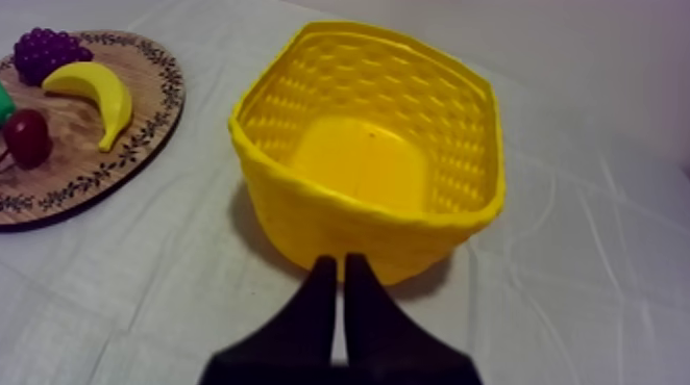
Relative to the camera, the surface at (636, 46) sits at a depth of 50.6 centimetres.
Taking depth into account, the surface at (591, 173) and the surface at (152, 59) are 57.3 centimetres apart.
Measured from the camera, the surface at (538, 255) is 35.8 centimetres away.
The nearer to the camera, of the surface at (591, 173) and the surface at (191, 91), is the surface at (191, 91).
